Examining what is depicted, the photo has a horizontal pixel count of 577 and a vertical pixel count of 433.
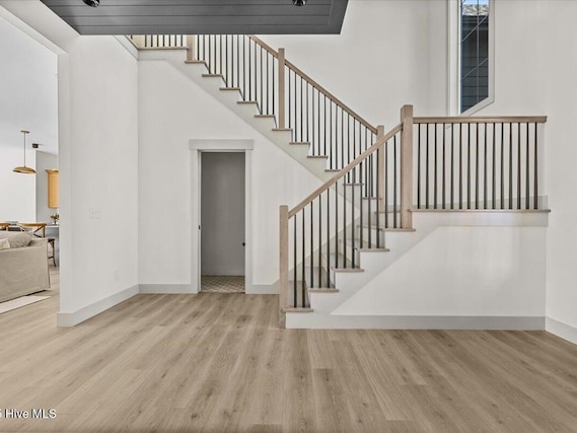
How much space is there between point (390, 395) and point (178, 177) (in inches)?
161

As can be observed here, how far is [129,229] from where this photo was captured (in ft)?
15.5

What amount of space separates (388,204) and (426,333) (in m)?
2.68

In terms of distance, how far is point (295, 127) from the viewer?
5176mm

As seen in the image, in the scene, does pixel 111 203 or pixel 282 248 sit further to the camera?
pixel 111 203

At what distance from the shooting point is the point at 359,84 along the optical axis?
5.68 meters

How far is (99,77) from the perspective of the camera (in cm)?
401

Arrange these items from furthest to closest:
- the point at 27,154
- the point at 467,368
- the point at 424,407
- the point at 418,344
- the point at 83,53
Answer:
1. the point at 27,154
2. the point at 83,53
3. the point at 418,344
4. the point at 467,368
5. the point at 424,407

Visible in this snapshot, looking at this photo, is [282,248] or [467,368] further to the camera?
[282,248]

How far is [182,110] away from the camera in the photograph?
501 cm

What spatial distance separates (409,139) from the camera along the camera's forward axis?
3.47 meters

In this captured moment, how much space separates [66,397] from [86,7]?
3.27 metres

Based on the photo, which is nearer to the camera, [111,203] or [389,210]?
[111,203]

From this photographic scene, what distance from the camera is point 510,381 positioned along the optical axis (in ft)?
7.70

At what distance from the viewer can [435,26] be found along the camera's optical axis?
5567 millimetres

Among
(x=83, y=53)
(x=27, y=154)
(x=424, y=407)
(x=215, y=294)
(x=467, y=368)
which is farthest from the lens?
(x=27, y=154)

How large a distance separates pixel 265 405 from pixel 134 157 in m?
4.09

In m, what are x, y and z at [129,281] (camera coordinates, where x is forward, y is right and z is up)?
(4.71, -2.25, -0.92)

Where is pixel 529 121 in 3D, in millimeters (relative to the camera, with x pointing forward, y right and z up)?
(3426, 2473, 977)

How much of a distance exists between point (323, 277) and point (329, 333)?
906 millimetres

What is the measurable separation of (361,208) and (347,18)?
3942 mm

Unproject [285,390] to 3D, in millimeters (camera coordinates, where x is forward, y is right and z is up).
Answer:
(2201, -21, -1150)

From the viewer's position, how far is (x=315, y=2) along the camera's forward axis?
10.0 ft
